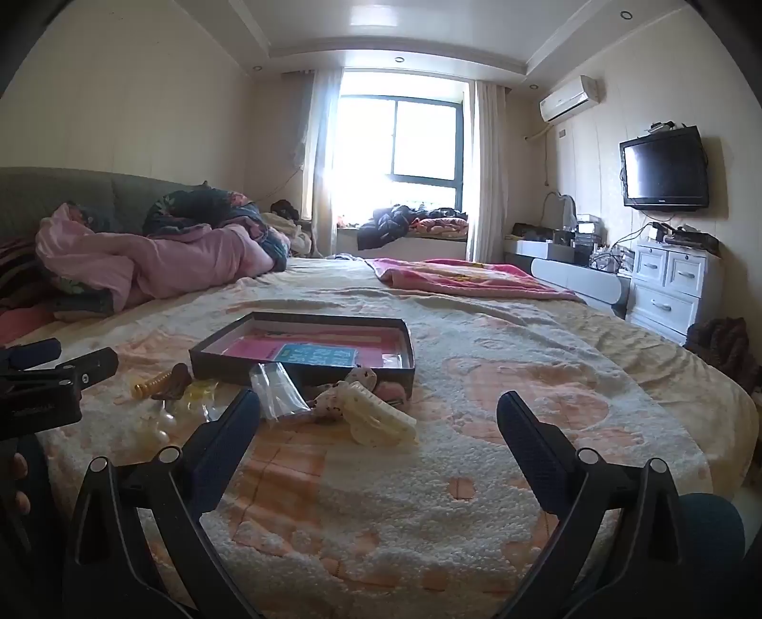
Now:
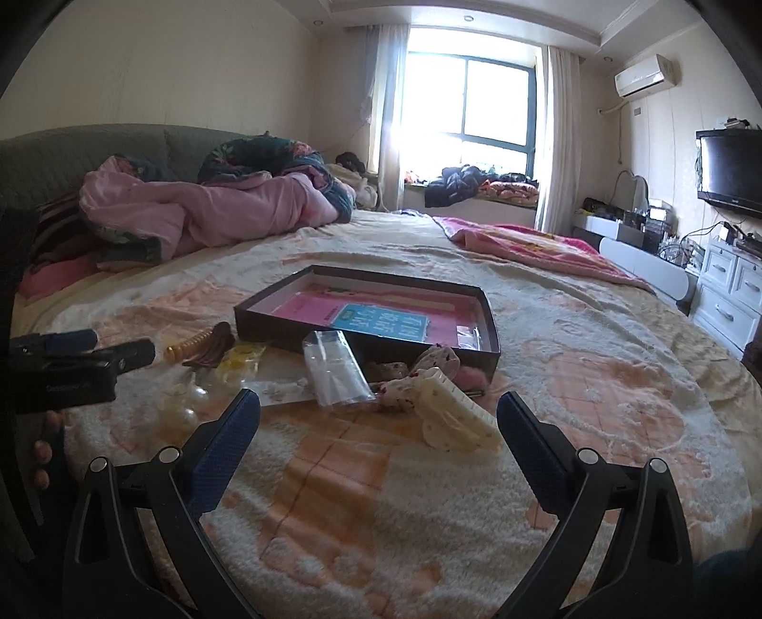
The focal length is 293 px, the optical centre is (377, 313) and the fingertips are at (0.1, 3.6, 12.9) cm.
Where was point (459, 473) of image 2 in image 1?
[384, 460]
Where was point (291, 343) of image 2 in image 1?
[239, 378]
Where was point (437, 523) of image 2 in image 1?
[369, 497]
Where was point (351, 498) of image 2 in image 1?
[299, 485]
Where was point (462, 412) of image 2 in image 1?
[379, 413]
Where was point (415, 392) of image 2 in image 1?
[340, 400]
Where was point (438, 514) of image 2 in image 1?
[369, 490]
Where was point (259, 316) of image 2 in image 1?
[212, 356]
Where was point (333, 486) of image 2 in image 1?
[283, 477]
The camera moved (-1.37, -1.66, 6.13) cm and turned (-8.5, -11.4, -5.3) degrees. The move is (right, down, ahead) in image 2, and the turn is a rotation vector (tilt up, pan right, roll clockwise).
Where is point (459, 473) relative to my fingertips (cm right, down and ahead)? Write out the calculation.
Same point in image 1: (384, 460)
Lens distortion: too large to triangulate
Estimated depth ≈ 17.0 cm
Right of the camera ≈ 5.5 cm
Down from the camera ≈ 10.7 cm
From the fingertips = (right, down, depth) - fingertips = (5.5, 10.7, 17.0) - (0.1, 3.6, 12.9) = (5.4, 7.1, 4.1) cm
Would closing now pinch that exact spot? no
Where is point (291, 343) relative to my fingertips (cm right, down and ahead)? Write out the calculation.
Same point in image 1: (239, 378)
Lens distortion: too large to triangulate
Estimated depth ≈ 30.9 cm
Right of the camera ≈ -9.4 cm
Down from the camera ≈ 3.3 cm
From the fingertips = (right, down, depth) - fingertips = (-9.4, 3.3, 30.9) - (0.1, 3.6, 12.9) = (-9.5, -0.3, 18.0) cm
Would closing now pinch that exact spot? no
